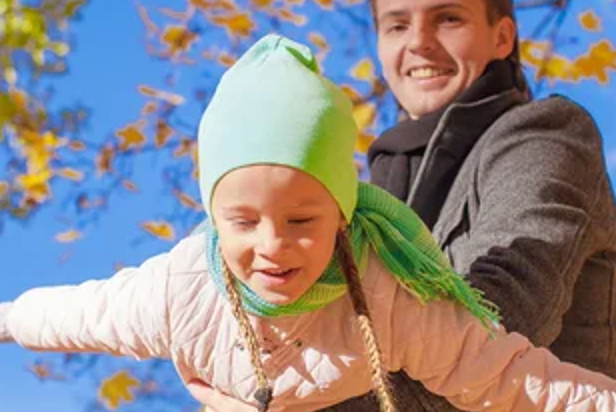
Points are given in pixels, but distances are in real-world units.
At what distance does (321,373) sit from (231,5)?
277cm

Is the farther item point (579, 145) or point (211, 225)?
point (579, 145)

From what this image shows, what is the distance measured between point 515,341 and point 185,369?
0.42 metres

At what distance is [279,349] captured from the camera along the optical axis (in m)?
1.45

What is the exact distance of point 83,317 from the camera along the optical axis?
5.07 feet

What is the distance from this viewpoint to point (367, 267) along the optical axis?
142cm

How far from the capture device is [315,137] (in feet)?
4.25

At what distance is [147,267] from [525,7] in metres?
2.57

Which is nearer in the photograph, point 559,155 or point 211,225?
point 211,225

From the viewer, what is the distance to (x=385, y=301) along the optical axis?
141 cm

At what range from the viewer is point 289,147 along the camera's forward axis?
50.3 inches

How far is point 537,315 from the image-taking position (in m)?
1.52

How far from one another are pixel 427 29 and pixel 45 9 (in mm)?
6082

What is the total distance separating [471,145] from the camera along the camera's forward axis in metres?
1.82

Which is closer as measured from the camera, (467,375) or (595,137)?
(467,375)

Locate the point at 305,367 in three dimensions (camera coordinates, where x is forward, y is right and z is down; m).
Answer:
(1.45, 0.00, 0.19)

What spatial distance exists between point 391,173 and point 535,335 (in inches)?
19.0

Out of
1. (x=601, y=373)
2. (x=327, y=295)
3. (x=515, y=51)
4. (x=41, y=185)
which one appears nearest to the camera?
(x=327, y=295)

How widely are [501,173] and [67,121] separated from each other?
673 centimetres

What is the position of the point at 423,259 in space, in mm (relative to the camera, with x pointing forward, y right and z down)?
(1384, 131, 60)

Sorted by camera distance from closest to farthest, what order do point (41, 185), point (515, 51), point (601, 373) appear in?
1. point (601, 373)
2. point (515, 51)
3. point (41, 185)

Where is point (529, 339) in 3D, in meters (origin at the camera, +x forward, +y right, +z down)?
(1.51, 0.28, 0.17)

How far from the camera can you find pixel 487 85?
1.87 meters
